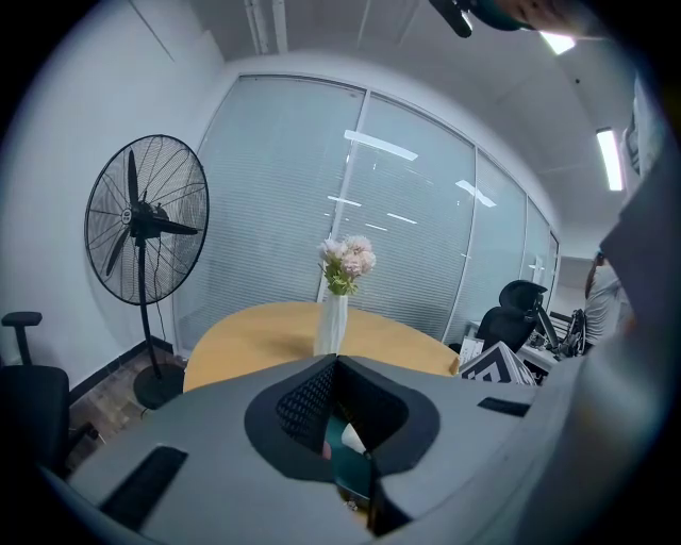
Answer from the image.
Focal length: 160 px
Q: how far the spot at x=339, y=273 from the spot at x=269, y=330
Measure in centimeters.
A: Roughly 39.0 cm.
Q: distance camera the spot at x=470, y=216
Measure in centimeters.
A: Its depth is about 111.2 cm.
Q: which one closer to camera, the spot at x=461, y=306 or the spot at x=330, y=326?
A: The spot at x=330, y=326 is nearer.
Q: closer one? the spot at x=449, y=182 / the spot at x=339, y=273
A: The spot at x=339, y=273 is the nearer one.
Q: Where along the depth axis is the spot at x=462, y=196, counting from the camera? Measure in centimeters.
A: 107.9 cm or so.
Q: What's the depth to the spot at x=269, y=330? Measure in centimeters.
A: 53.2 cm or so.
